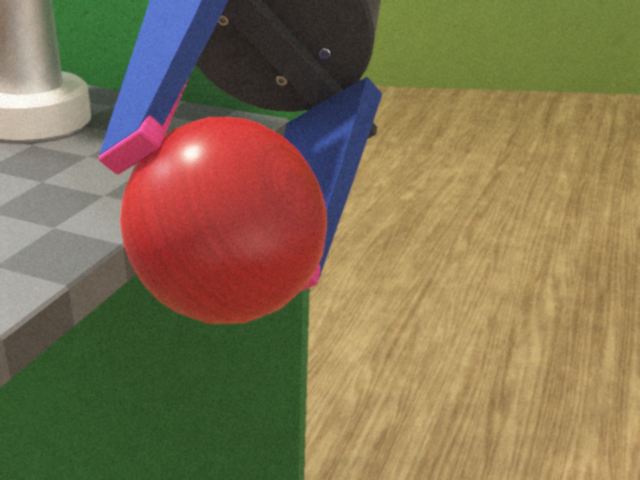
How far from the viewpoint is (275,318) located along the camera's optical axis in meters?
0.836

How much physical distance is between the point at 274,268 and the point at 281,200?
0.018m

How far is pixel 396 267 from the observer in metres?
2.032

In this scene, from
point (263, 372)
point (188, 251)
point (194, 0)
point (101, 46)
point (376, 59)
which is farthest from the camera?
point (376, 59)

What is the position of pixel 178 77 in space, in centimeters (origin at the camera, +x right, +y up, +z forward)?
(-4.1, 4.7, 22.1)

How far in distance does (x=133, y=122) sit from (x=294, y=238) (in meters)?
0.055

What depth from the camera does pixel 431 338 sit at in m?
1.757

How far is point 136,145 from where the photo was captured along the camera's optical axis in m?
0.209

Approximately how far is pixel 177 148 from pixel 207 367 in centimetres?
73.3

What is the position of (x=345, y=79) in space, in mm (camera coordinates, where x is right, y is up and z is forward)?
(10, 64, 307)

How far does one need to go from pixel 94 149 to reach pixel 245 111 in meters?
0.167

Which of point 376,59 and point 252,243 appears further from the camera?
point 376,59

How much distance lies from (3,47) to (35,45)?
24 mm

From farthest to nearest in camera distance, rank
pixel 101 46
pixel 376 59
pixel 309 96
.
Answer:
pixel 376 59 > pixel 101 46 > pixel 309 96

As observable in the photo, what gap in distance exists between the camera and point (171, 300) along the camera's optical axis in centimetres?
21.1

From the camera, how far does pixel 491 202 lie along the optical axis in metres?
2.399

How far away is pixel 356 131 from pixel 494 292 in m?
1.720

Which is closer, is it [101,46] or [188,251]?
[188,251]

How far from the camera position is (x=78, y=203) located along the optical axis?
53.5 centimetres

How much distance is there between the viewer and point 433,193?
244.5cm

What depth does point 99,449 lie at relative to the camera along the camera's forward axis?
1.063 meters

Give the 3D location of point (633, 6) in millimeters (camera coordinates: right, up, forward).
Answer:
(1329, 990, 3242)

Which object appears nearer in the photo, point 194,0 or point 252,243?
point 252,243
